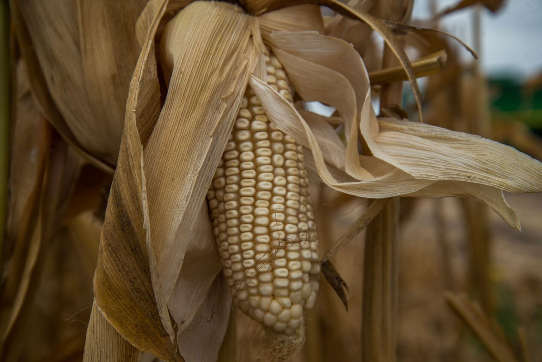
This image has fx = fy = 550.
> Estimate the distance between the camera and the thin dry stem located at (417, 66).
Roughly 15.1 inches
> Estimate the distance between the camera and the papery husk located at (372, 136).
Roughly 13.7 inches
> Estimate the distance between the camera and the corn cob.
Roughly 12.5 inches
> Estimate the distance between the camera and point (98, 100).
Roughly 14.8 inches
